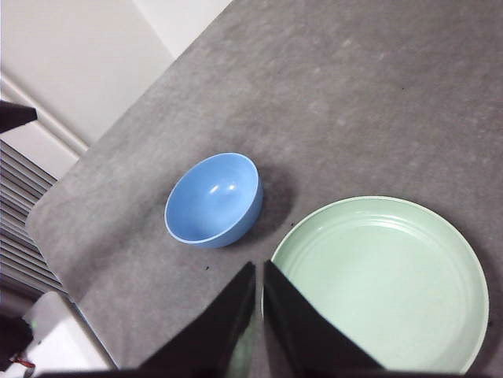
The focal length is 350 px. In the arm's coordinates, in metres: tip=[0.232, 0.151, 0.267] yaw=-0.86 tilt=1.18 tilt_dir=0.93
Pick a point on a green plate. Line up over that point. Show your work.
Green plate: pixel (381, 265)
Going straight down, the gripper lands: below the image
Gap right in the image ≈ 0.019 m
Gap up in the image ≈ 0.122 m
Image right, in the arm's axes = (cos(yaw), sin(yaw)) = (cos(-0.86), sin(-0.86)) = (0.652, -0.758)
Image up, in the arm's axes = (-sin(yaw), cos(yaw)) = (0.758, 0.652)
Move = gap right × image right + gap up × image up = 0.019 × (0.652, -0.758) + 0.122 × (0.758, 0.652) = (0.105, 0.065) m
Goal = tip + move = (0.232, 0.151) + (0.105, 0.065) = (0.337, 0.216) m
Distance to move = √(0.105² + 0.065²) = 0.123 m
Lined up before the move (within 0.02 m)? 0.123 ≥ 0.02, so no
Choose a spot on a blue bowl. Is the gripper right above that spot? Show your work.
Blue bowl: pixel (214, 205)
Going straight down, the gripper lands: below the image
Gap right in the image ≈ -0.178 m
Gap up in the image ≈ 0.260 m
Image right, in the arm's axes = (cos(yaw), sin(yaw)) = (cos(-0.86), sin(-0.86)) = (0.652, -0.758)
Image up, in the arm's axes = (-sin(yaw), cos(yaw)) = (0.758, 0.652)
Move = gap right × image right + gap up × image up = -0.178 × (0.652, -0.758) + 0.260 × (0.758, 0.652) = (0.081, 0.304) m
Goal = tip + move = (0.232, 0.151) + (0.081, 0.304) = (0.313, 0.455) m
Distance to move = √(0.081² + 0.304²) = 0.315 m
Lined up (within 0.02 m)? 0.315 ≥ 0.02, so no
